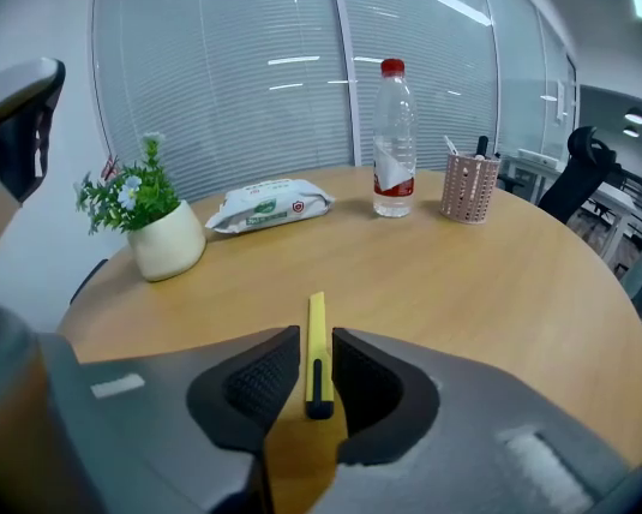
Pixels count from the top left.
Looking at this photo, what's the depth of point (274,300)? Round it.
Roughly 16 centimetres.

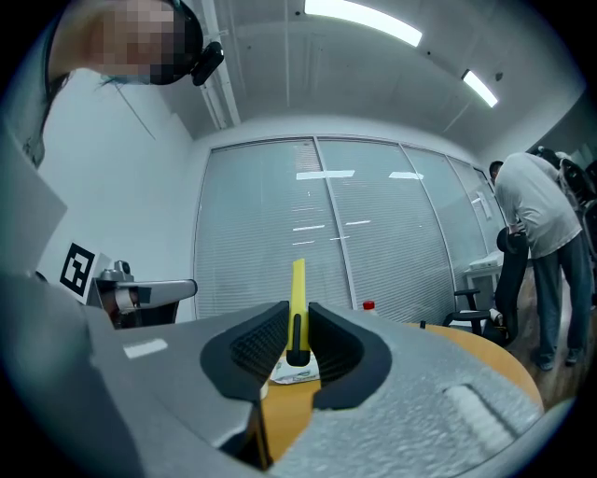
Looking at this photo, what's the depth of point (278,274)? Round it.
Roughly 88 centimetres.

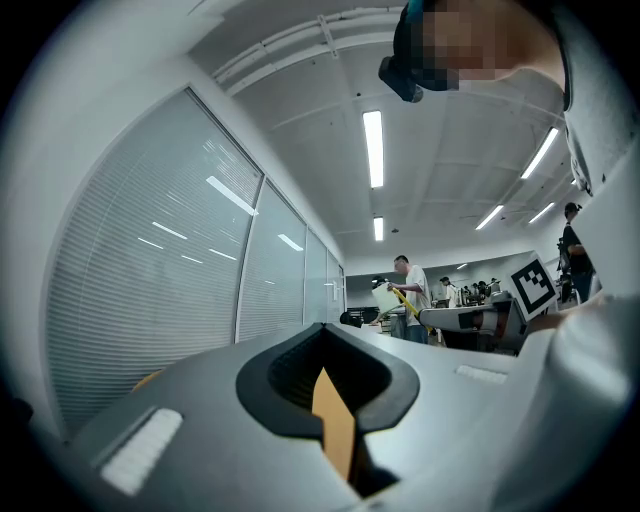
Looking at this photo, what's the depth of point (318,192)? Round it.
Roughly 305 centimetres.

